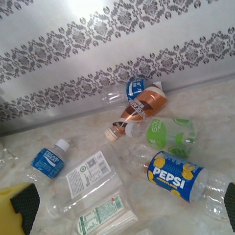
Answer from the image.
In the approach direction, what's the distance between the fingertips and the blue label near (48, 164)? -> 27.3 cm.
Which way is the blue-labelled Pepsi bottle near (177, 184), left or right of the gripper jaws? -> Right.
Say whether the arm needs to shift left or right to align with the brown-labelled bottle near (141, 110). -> Right.
